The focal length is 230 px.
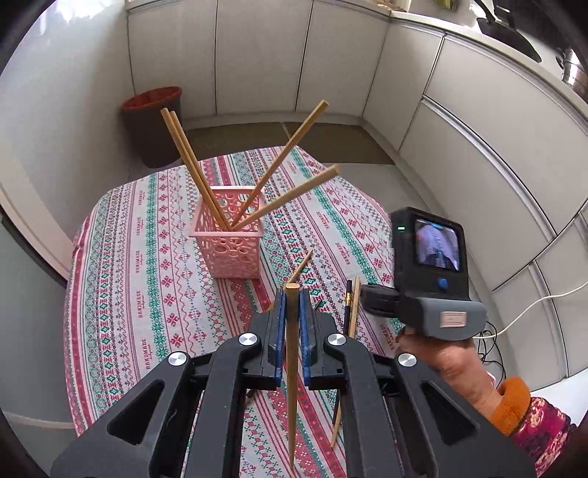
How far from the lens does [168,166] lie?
820 mm

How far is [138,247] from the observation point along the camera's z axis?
301 mm

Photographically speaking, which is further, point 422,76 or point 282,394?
point 422,76

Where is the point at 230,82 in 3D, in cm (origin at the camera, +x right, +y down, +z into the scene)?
(-29.2, -72.4, 82.4)

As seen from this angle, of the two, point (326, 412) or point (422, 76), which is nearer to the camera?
point (326, 412)

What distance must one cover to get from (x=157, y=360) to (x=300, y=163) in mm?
436

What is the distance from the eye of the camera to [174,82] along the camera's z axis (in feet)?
2.398

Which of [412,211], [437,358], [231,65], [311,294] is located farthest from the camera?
[231,65]

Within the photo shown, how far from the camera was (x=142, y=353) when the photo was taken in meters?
0.214

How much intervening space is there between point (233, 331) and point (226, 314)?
25 mm

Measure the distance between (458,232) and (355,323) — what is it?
0.172 metres

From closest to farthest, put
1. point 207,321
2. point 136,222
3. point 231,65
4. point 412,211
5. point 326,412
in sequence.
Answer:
point 412,211
point 326,412
point 207,321
point 136,222
point 231,65

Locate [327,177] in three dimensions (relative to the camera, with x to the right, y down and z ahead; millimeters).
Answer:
(24, -44, 154)

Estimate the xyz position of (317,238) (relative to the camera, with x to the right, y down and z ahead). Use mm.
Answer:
(37, -4, 357)

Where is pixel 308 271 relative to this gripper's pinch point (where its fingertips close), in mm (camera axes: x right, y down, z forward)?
(21, 9, 190)

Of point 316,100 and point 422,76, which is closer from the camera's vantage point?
point 422,76

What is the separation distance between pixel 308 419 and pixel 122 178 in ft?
3.159

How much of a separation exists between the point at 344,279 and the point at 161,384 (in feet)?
0.960

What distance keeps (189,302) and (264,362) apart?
0.788ft

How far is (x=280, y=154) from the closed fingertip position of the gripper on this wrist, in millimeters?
157

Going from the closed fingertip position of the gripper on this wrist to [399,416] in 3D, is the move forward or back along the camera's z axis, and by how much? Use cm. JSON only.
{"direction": "back", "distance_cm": 8.3}

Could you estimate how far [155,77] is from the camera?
0.670 metres

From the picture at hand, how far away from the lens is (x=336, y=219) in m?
0.388

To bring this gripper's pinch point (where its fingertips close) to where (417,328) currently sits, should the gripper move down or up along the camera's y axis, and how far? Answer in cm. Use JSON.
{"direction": "down", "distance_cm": 2.4}

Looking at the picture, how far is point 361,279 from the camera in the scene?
0.323 meters

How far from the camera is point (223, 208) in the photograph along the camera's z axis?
0.895 ft

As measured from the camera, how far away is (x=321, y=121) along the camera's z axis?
1.143m
